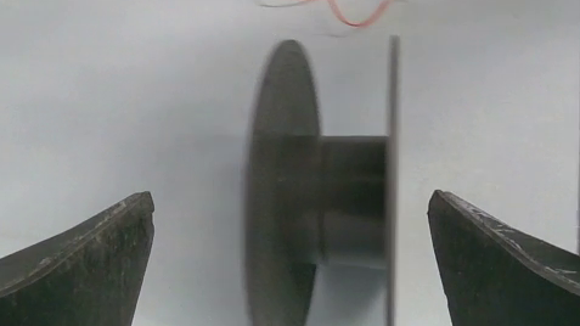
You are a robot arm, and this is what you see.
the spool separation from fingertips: 0.128 m
